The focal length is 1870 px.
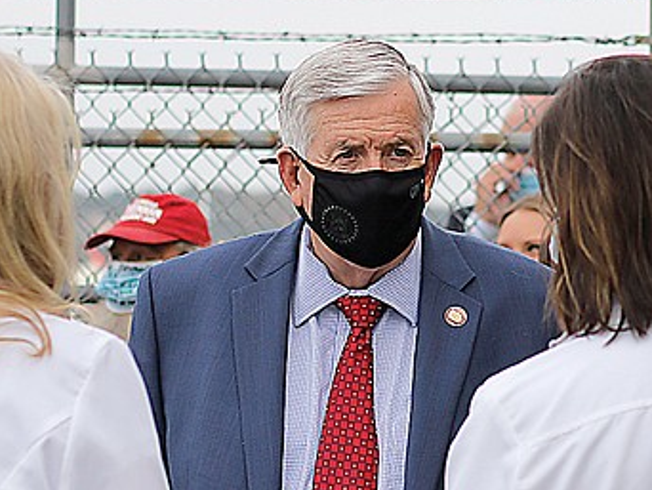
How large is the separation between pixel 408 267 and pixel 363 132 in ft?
0.88

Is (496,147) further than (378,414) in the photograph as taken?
Yes

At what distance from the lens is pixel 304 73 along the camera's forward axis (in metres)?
3.56

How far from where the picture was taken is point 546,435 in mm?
2533

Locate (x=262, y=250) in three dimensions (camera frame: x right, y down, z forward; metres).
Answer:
(-0.12, 0.01, 3.59)

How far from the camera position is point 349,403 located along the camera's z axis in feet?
11.0

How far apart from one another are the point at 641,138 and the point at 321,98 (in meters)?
1.03

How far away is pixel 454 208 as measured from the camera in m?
5.62

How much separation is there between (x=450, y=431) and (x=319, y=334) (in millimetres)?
333

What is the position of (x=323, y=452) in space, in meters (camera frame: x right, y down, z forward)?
(0.00, 0.37, 3.31)

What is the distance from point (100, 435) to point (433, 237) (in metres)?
1.21

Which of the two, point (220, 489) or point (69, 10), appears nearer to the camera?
point (220, 489)

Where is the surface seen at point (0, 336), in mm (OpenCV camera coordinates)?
(-433, 122, 2548)

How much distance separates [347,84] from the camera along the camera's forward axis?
3.51 m

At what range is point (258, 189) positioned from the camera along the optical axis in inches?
192

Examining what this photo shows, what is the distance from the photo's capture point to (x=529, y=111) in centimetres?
506

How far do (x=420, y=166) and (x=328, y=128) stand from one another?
186mm

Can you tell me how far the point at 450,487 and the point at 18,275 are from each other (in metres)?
0.67

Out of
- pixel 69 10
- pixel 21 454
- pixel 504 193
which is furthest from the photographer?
pixel 504 193

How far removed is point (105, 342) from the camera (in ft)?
8.51

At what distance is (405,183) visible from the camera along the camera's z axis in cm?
346

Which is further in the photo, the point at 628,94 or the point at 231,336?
the point at 231,336

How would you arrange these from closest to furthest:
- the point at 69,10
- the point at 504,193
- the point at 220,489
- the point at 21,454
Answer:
1. the point at 21,454
2. the point at 220,489
3. the point at 69,10
4. the point at 504,193
